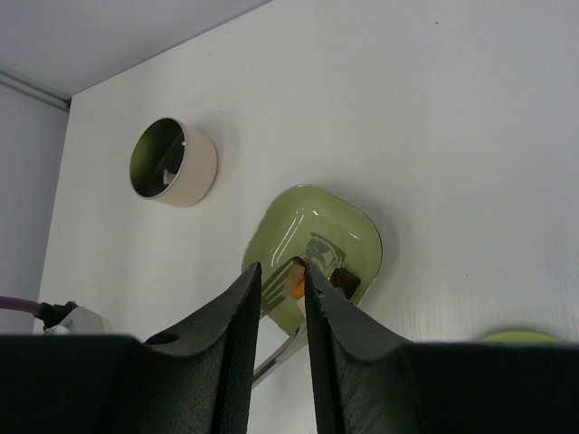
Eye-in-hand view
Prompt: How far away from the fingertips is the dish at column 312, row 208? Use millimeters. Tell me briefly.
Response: That's about 246 mm.

